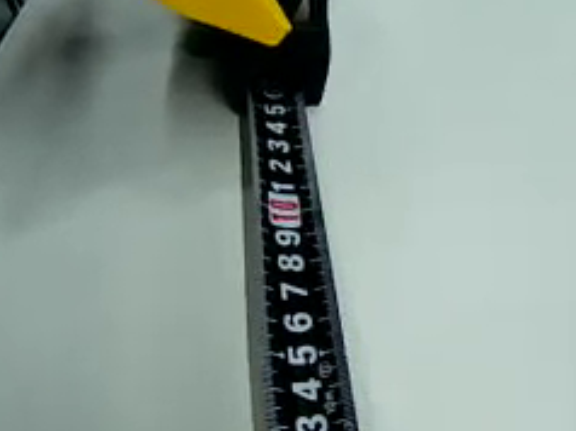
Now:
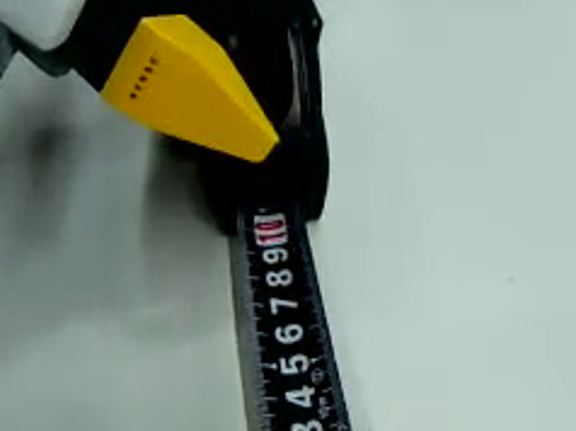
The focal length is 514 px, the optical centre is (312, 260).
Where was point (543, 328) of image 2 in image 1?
[524, 214]
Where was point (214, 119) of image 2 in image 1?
[238, 9]
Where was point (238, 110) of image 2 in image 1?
[259, 2]
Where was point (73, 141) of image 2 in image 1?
[101, 47]
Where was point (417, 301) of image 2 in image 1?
[410, 182]
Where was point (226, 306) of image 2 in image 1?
[239, 179]
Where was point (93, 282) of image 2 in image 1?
[118, 160]
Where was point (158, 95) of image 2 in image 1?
out of view
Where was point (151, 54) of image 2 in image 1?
out of view
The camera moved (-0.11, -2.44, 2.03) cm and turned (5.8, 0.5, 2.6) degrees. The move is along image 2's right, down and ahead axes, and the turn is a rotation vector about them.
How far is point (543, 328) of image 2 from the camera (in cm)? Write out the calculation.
In image 1: (524, 214)
Lens distortion: too large to triangulate
Depth by eye: about 15.5 cm
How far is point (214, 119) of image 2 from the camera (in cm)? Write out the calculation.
In image 1: (238, 9)
Lens distortion: too large to triangulate
Depth by eye: about 13.7 cm
